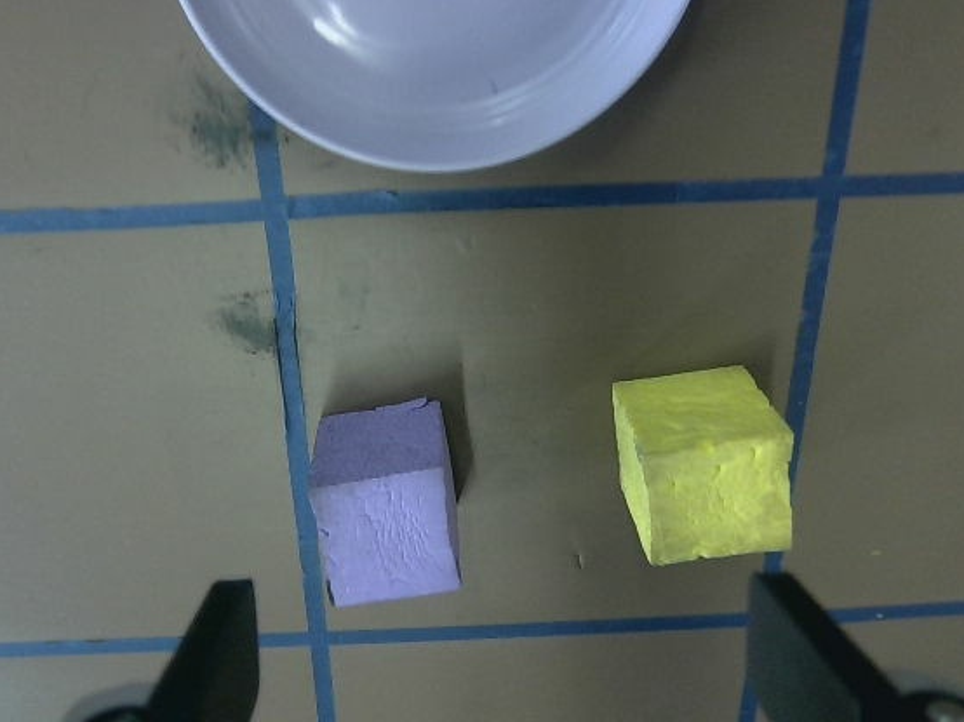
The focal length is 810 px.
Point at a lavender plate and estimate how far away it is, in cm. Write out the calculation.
Location: (432, 16)
Opposite edges: (194, 29), (674, 29)
Size in the image = 674 − 194 = 480 px
Actual size ≈ 17.5 cm
Distance = focal length × actual size ÷ size in the image = 810 × 17.5 ÷ 480 = 29.5 cm
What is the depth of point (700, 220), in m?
0.35
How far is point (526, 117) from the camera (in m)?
0.32
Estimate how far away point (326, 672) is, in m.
0.44
